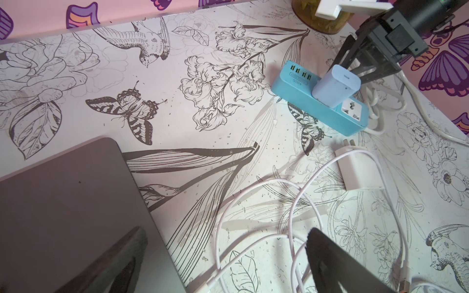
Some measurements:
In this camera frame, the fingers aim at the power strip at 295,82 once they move up.
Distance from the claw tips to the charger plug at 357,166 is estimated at 232 millimeters.
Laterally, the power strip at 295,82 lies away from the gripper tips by 109 millimeters right.
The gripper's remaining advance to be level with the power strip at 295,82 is 212 millimeters.
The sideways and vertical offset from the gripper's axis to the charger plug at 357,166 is 186 millimeters right and 45 millimeters down.
